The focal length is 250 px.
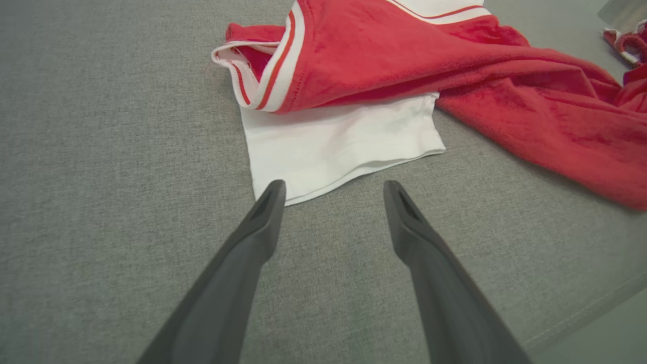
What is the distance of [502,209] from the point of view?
6.68 inches

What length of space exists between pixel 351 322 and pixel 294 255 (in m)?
0.047

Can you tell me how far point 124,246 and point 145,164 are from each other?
4.6 cm

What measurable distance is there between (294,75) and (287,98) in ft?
0.044

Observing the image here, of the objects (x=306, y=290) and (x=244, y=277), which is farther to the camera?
(x=306, y=290)

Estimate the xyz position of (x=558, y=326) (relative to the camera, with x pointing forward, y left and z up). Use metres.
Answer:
(0.158, -0.161, -0.104)

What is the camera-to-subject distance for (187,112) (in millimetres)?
159

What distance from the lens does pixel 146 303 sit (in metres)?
0.115

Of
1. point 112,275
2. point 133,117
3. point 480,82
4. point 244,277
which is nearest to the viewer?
point 244,277

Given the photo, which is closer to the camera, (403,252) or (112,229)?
(403,252)

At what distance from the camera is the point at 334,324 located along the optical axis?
0.420ft

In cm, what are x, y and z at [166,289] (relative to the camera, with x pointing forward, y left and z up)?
(11.8, 7.7, -5.6)

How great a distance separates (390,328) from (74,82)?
0.832ft

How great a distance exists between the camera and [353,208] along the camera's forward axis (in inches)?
5.91

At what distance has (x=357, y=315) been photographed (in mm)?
132

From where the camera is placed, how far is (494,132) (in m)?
0.181

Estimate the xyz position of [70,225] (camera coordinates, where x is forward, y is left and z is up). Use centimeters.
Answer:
(12.1, 13.0, -2.6)

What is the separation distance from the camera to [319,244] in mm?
139

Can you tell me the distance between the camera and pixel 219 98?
167 mm

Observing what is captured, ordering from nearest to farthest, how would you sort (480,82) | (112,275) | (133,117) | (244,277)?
(244,277) → (112,275) → (133,117) → (480,82)

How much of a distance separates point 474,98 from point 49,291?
0.918ft

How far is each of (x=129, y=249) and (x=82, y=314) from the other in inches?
1.33
